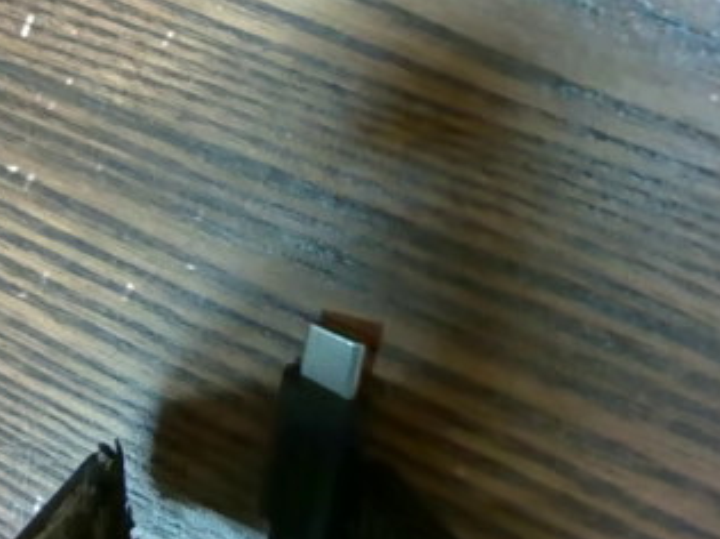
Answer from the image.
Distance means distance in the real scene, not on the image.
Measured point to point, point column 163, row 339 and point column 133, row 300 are 0.3 in apart.
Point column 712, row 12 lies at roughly 3.4 in from the camera.
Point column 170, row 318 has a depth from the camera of 3.9 in.
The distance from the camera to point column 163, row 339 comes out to 4.0 in.
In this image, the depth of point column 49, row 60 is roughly 3.7 in.
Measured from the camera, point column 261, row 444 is 4.0 in away.
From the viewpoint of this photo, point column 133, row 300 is 3.9 in away.
